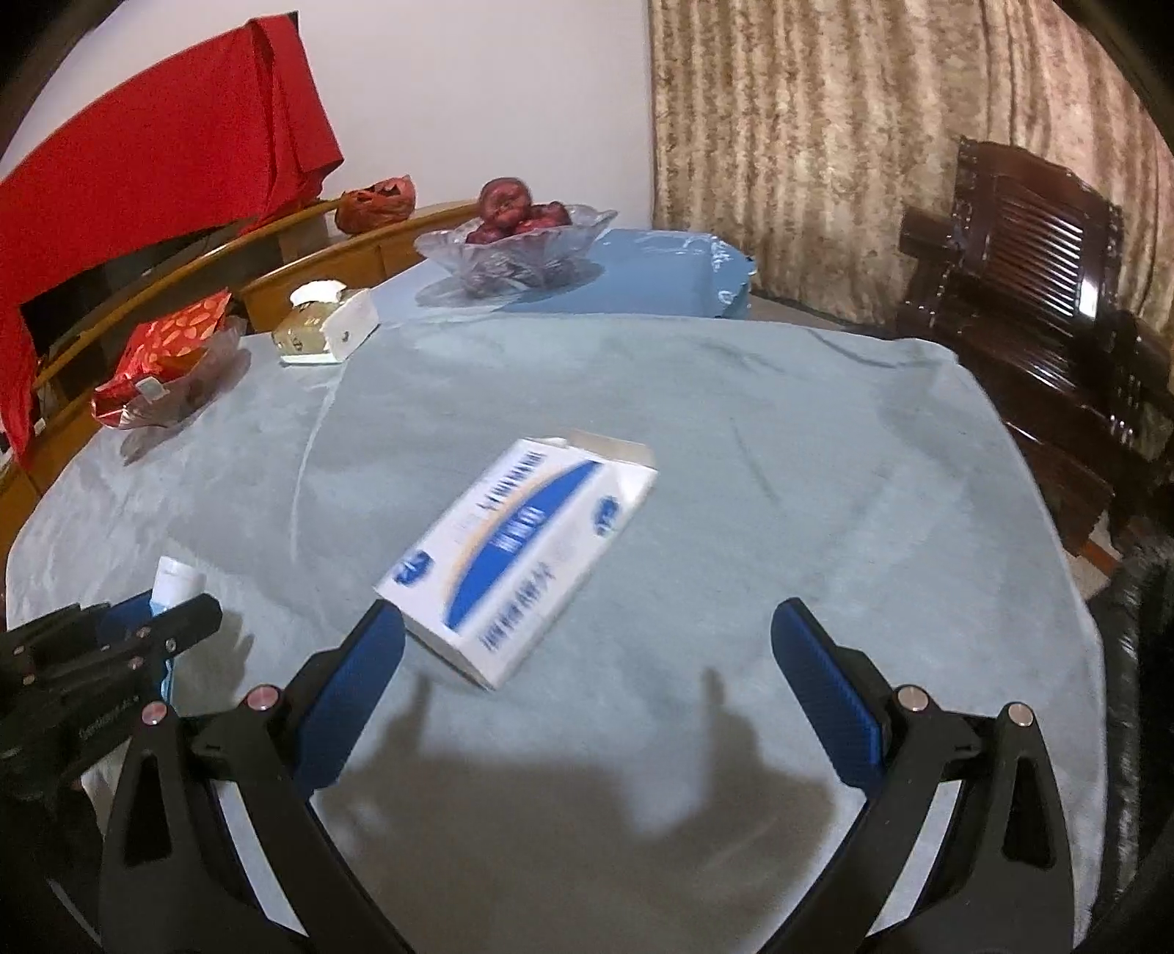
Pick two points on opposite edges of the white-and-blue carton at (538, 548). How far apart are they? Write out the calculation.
Physical span ≈ 6.5 cm
Opposite edges: (467, 489), (582, 585)
Apparent span = √((582 − 467)² + (585 − 489)²) = 150 px
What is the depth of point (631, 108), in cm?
166.9
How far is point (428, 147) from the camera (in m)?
1.223
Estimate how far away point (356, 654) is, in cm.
8.4
